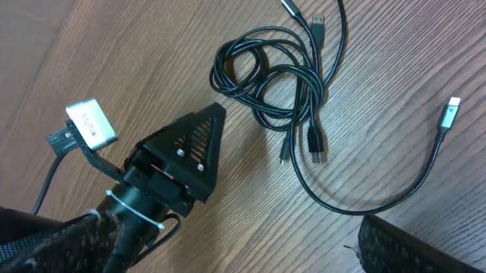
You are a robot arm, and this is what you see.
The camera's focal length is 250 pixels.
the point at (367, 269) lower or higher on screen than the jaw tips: lower
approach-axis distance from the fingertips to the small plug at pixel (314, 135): 0.185m
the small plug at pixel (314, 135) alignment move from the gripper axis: 0.083m right, 0.046m down
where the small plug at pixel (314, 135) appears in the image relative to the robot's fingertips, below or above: above
